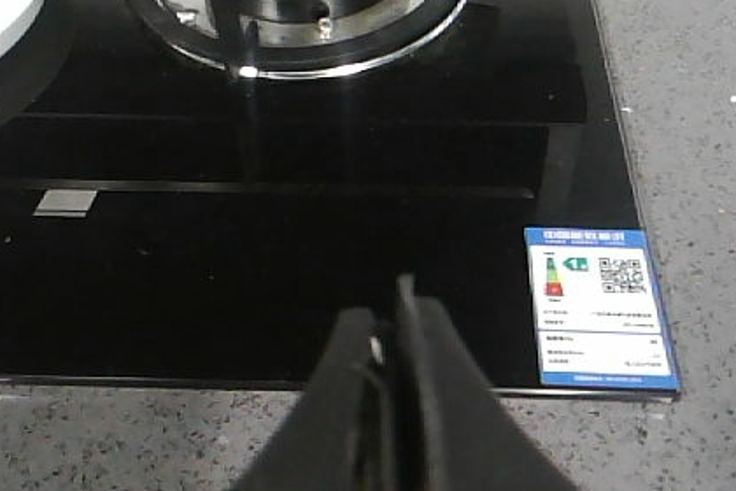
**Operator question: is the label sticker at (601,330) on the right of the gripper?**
yes

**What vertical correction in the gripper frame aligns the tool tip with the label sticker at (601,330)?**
10.1 centimeters down

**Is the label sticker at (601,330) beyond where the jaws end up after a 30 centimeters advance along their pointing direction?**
no

